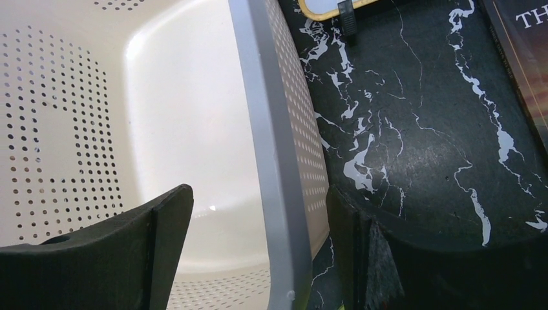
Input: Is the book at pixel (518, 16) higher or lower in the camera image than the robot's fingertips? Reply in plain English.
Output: In the camera image, the book at pixel (518, 16) appears higher than the robot's fingertips.
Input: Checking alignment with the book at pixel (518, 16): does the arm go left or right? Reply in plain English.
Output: From what I can see, right.
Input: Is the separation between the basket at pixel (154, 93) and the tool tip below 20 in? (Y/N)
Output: Y
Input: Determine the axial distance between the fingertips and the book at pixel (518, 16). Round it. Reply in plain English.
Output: 6 in more.
